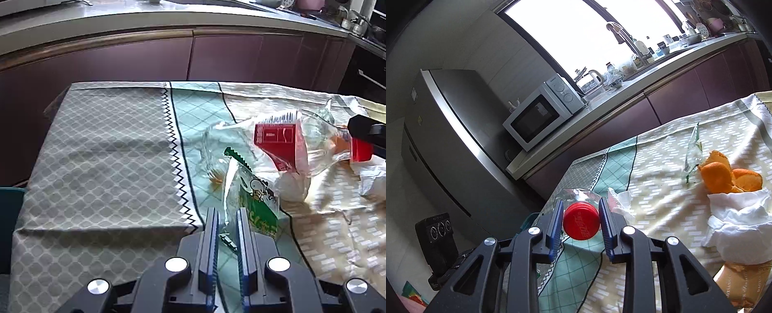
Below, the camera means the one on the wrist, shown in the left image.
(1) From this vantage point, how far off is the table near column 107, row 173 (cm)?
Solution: Its depth is about 24.4 centimeters.
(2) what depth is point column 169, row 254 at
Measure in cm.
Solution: 18.9 centimeters or so.
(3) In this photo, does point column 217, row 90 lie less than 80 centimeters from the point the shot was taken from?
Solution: yes
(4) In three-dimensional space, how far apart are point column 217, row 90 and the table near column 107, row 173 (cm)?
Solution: My estimate is 24.0 centimeters.
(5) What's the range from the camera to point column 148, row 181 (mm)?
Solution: Its depth is about 246 millimeters.
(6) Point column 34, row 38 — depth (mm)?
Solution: 390 millimeters or so.
